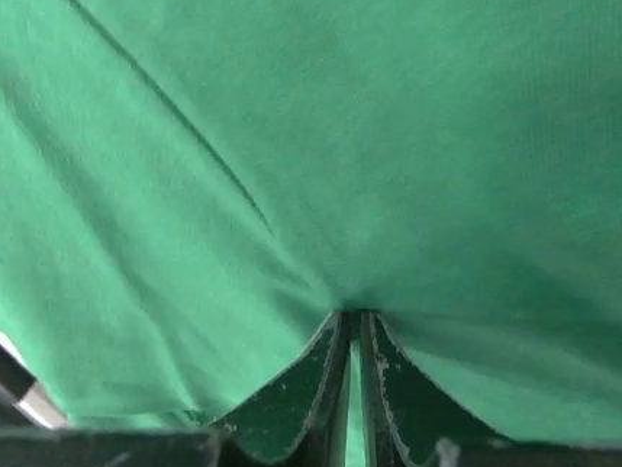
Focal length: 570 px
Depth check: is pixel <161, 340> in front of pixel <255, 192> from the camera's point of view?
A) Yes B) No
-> B) No
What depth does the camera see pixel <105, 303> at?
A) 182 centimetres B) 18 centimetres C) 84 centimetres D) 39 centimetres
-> B) 18 centimetres
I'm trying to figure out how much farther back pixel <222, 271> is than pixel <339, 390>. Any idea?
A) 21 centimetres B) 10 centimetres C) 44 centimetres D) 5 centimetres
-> D) 5 centimetres
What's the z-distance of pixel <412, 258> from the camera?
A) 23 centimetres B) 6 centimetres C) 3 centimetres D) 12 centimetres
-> D) 12 centimetres
